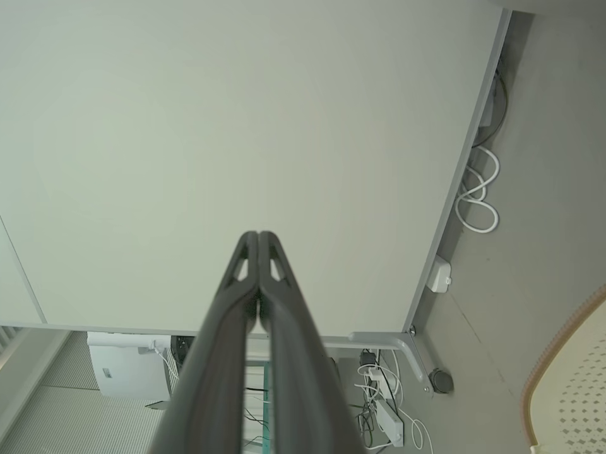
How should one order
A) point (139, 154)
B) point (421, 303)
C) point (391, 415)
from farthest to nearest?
point (391, 415)
point (421, 303)
point (139, 154)

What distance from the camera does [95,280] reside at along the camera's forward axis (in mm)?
824

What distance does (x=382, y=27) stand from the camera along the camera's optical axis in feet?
1.959

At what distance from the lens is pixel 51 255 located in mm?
763

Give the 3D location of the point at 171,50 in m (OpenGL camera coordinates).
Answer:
(-0.257, 0.348, -0.567)

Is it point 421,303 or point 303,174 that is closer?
point 303,174

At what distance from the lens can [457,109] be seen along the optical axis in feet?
2.276

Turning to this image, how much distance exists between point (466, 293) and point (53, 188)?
3.532 feet

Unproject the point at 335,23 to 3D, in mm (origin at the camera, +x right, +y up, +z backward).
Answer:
(61, 385, -584)

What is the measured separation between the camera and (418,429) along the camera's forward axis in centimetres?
108.3

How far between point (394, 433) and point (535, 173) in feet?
3.556

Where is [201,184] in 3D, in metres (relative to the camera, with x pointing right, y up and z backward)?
(-0.243, 0.102, -0.713)

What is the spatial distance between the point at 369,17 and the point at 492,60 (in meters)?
0.269

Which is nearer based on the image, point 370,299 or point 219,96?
point 219,96

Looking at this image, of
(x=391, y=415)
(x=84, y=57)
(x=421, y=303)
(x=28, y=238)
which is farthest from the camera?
(x=391, y=415)

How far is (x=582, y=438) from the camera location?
43.3 cm

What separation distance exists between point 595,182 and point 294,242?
583 millimetres

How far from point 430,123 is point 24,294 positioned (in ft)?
3.940

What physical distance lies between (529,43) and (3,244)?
1340 millimetres

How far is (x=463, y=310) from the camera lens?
2.838 feet

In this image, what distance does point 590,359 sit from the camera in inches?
16.11

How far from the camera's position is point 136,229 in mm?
755

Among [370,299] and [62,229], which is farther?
[370,299]
